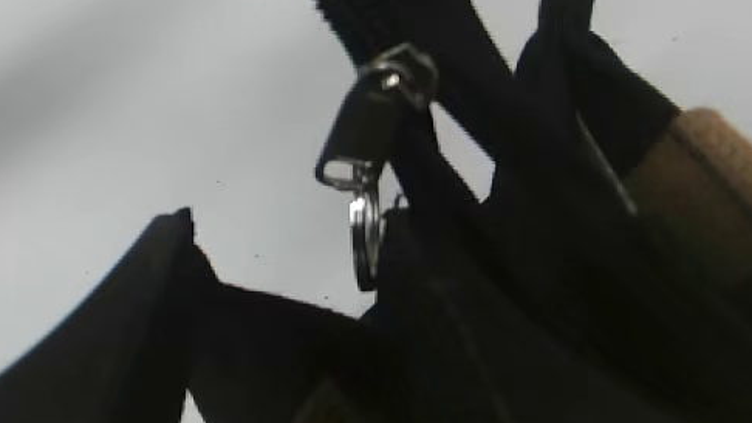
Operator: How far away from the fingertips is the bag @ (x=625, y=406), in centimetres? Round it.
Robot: around 6 cm
